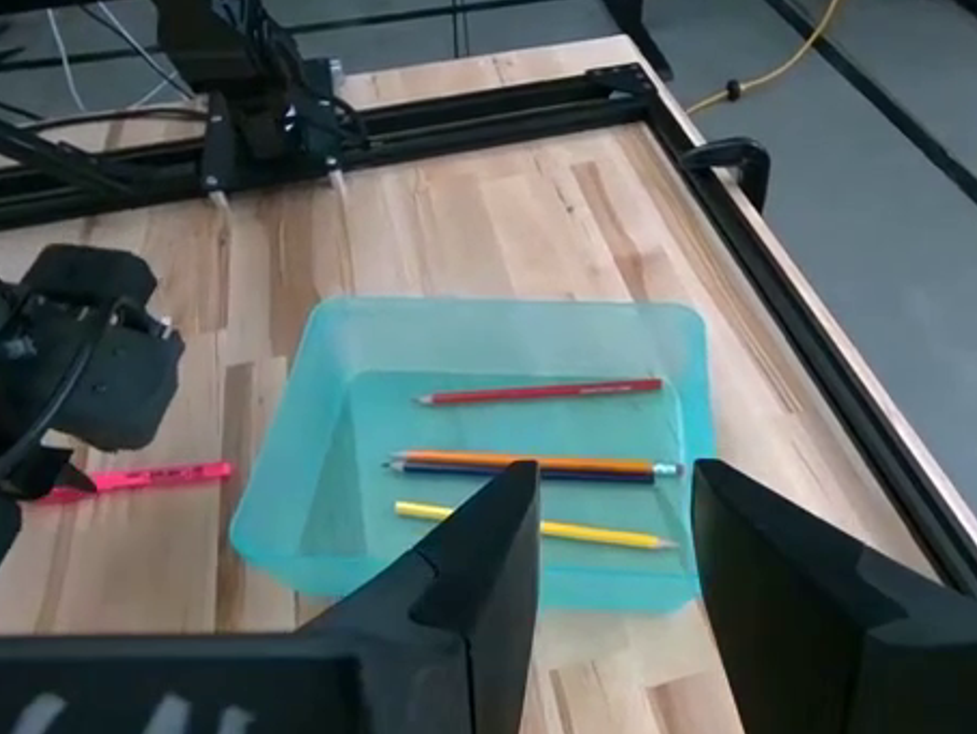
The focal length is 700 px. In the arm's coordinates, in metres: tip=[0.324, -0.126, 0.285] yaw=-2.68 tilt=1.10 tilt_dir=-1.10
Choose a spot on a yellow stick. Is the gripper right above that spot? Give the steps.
Yellow stick: pixel (567, 530)
Where the gripper would land: below the picture
Gap right in the picture ≈ -0.010 m
Gap up in the picture ≈ 0.156 m
Picture right, in the arm's axes = (cos(yaw), sin(yaw)) = (cos(-2.68), sin(-2.68)) = (-0.895, -0.445)
Picture up, in the arm's axes = (-sin(yaw), cos(yaw)) = (0.445, -0.895)
Move = gap right × picture right + gap up × picture up = -0.010 × (-0.895, -0.445) + 0.156 × (0.445, -0.895) = (0.078, -0.135) m
Target = tip + move = (0.324, -0.126) + (0.078, -0.135) = (0.402, -0.261) m
Distance to move = √(0.078² + (-0.135)²) = 0.156 m
Lined up (within 0.02 m)? 0.156 ≥ 0.02, so no
